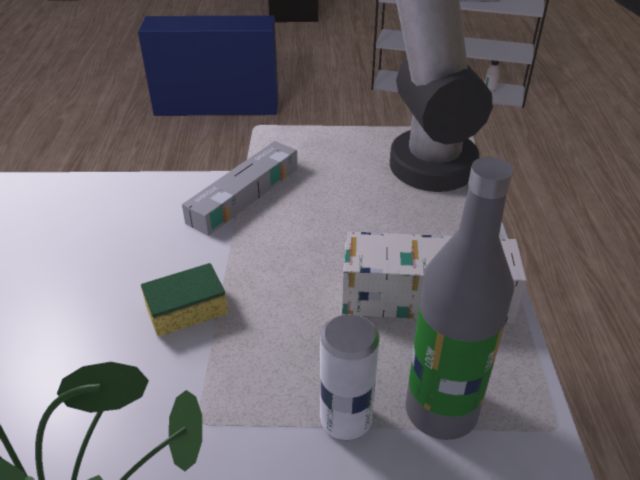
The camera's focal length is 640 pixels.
**Which has the larger distance to the camera, pixel (x=349, y=389) or the box at (x=239, y=188)?**
The box at (x=239, y=188) is deeper.

**Which is closer: pixel (x=600, y=10), the bottle at (x=462, y=312)?**
Looks like the bottle at (x=462, y=312).

**the depth at the can at (x=348, y=375)?**
Close to 57.1cm.

**Say the depth of pixel (x=11, y=301).**
I'd say 78.9cm.

**How far away does the sponge at (x=184, y=299) sit from the point where this was shot?**
The sponge at (x=184, y=299) sits about 73.7cm away.

**What's the range from the camera to pixel (x=203, y=226)?**
87.3cm.

**Compare the depth of pixel (x=220, y=365) and pixel (x=245, y=188). Which is farther?**
Pixel (x=245, y=188) lies farther out.

